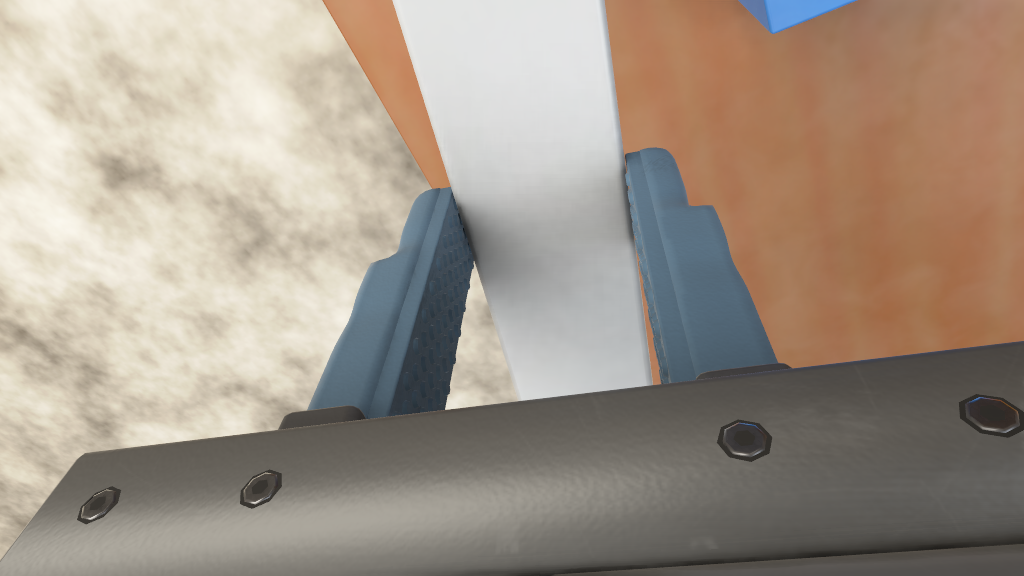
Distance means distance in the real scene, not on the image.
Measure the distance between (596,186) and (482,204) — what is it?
0.03 meters

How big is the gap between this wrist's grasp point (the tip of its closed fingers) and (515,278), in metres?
0.02

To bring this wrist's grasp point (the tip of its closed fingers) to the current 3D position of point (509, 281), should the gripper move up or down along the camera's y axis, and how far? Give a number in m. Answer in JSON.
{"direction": "down", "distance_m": 0.019}

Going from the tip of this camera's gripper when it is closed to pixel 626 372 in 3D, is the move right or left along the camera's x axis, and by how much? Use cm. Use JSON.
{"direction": "right", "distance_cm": 2.4}

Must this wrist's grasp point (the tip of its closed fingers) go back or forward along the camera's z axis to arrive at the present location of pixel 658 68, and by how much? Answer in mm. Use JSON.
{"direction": "forward", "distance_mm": 268}

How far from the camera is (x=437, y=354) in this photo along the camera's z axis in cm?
11.7

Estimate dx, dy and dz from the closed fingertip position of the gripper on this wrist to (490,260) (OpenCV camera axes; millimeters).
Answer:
(-14, 13, 2)

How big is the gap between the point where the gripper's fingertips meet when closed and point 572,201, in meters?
0.01

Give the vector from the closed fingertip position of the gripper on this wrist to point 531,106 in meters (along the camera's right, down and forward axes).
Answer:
(-0.004, -0.018, -0.022)

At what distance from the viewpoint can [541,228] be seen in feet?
0.48

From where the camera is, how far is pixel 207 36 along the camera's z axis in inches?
50.98

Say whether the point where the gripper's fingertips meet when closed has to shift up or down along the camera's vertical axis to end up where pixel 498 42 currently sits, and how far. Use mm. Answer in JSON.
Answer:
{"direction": "up", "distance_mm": 28}

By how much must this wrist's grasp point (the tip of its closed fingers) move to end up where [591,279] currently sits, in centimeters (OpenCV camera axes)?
(1.2, 1.8, 0.4)

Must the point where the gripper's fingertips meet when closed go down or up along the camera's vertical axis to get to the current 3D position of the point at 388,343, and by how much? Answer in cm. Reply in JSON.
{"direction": "down", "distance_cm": 3.0}

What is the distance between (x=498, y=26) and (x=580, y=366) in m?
0.09

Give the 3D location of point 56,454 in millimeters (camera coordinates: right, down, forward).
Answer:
(-1642, 600, 2225)

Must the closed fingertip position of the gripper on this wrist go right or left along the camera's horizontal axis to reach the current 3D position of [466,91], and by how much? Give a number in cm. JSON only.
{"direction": "left", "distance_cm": 1.8}

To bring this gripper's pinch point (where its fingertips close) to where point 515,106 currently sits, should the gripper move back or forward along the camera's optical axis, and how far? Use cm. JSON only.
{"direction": "back", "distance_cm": 2.2}

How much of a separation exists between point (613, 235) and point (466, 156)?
3.9cm

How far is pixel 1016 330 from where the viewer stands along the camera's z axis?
0.53m
